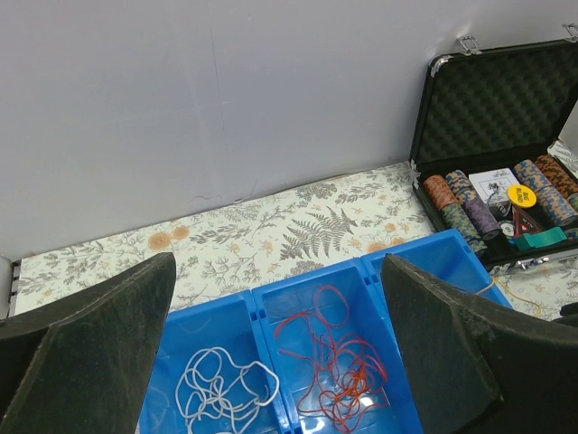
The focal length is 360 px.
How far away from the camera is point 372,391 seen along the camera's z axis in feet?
1.546

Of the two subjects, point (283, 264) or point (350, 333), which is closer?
point (350, 333)

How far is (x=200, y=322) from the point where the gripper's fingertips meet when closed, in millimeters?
341

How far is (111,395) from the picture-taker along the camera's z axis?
0.095m

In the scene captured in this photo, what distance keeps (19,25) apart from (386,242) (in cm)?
57.3

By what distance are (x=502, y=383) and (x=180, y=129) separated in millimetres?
502

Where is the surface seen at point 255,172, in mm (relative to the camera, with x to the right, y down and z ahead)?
(-47, -85, 629)

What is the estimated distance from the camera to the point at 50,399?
0.230 feet

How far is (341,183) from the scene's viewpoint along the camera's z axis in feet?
2.307

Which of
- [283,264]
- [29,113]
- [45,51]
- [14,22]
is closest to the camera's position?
[14,22]

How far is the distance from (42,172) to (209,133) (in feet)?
0.786

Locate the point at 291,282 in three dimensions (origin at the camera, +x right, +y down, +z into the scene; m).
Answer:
(0.012, 0.080, 0.459)

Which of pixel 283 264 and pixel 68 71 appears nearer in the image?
pixel 68 71

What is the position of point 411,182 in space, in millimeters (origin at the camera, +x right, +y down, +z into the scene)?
(257, -76, 702)

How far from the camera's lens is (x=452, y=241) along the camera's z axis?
19.65 inches

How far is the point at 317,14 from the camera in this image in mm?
440

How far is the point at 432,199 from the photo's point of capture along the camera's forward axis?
2.102 ft

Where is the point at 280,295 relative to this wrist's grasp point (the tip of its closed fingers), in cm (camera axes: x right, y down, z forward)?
(-0.1, 8.0, 31.7)

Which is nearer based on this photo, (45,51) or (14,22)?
(14,22)

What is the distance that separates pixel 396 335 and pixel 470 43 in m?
0.572

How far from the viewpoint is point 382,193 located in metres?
0.687

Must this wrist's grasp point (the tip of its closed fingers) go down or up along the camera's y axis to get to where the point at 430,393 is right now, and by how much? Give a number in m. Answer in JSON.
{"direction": "down", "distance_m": 0.033}

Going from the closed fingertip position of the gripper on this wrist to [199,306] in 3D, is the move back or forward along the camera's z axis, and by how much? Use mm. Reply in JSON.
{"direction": "forward", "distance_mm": 291}

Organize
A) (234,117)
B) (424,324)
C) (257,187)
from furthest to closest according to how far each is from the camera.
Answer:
(257,187) → (234,117) → (424,324)

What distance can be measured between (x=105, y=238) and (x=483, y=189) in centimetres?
70.1

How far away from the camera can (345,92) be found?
1.804ft

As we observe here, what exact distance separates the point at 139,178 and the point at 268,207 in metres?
0.234
